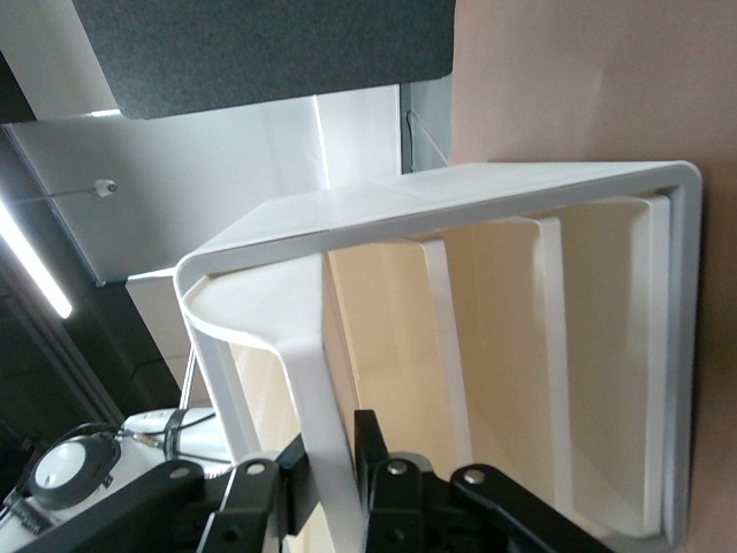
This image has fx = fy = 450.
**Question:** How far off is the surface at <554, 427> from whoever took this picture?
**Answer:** The surface at <554, 427> sits 293 mm from the camera.

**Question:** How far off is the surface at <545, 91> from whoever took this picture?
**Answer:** The surface at <545, 91> sits 405 mm from the camera.

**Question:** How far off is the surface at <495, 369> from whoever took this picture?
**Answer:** The surface at <495, 369> sits 350 mm from the camera.

